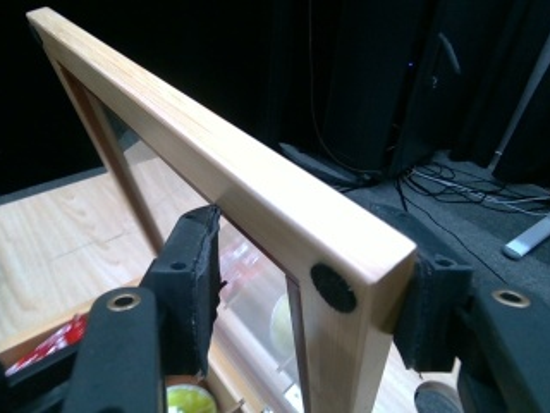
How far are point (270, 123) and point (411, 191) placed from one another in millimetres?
747

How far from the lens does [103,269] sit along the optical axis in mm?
438

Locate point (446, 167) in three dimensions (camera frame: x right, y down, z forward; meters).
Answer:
(0.891, -0.202, 1.982)

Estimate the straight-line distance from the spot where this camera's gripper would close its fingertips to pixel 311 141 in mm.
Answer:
1720

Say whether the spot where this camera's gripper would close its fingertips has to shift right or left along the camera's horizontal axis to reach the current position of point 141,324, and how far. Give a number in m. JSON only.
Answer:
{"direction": "left", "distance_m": 0.026}

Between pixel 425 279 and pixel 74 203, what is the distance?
560 mm

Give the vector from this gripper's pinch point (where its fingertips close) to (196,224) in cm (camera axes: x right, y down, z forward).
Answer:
(-2.3, -0.2, -2.4)

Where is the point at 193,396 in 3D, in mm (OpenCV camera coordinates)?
(-61, 141, 274)

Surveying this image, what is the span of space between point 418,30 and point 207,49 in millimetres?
766

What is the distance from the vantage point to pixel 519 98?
1803 mm

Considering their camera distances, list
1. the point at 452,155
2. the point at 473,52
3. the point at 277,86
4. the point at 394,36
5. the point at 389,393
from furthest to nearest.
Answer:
1. the point at 452,155
2. the point at 473,52
3. the point at 277,86
4. the point at 394,36
5. the point at 389,393

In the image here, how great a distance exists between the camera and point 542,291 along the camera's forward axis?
134.7cm

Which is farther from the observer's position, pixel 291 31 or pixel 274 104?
pixel 274 104

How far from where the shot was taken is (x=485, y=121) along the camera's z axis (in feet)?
6.28

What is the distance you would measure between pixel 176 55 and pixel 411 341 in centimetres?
138.5

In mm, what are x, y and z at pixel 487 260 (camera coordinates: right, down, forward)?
(810, 207, 1453)

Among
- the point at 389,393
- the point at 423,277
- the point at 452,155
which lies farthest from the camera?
the point at 452,155

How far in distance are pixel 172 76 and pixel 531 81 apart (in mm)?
1598

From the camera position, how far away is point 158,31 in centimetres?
120.8

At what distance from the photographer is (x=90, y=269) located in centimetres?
43.7

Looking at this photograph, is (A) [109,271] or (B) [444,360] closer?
(B) [444,360]

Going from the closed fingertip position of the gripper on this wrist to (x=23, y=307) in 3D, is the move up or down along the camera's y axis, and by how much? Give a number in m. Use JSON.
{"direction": "down", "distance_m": 0.102}

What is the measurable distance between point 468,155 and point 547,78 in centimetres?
50.5

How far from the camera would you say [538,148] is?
1768 mm

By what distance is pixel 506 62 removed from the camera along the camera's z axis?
1.75 metres

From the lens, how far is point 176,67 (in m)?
1.31
